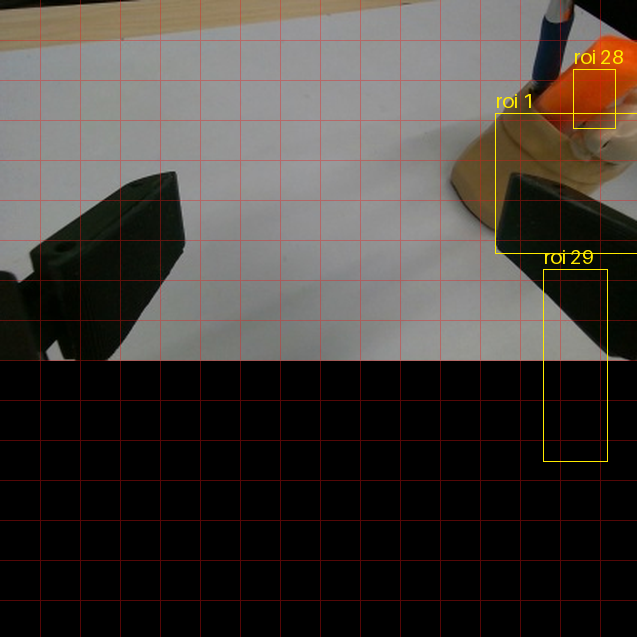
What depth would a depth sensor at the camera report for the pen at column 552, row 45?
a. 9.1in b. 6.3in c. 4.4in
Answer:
b
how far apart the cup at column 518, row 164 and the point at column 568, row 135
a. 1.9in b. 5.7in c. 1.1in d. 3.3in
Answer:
c
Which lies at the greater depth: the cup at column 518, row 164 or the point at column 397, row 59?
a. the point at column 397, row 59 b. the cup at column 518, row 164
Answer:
a
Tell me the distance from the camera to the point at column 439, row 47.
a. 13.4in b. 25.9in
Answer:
a
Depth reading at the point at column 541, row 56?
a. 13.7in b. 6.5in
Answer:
b
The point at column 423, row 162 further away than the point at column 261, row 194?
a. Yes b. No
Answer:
a
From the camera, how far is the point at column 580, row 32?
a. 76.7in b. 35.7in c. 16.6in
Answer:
c
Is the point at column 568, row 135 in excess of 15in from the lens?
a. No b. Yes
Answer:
a
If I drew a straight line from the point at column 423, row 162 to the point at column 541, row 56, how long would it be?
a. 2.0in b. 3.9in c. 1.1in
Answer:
b
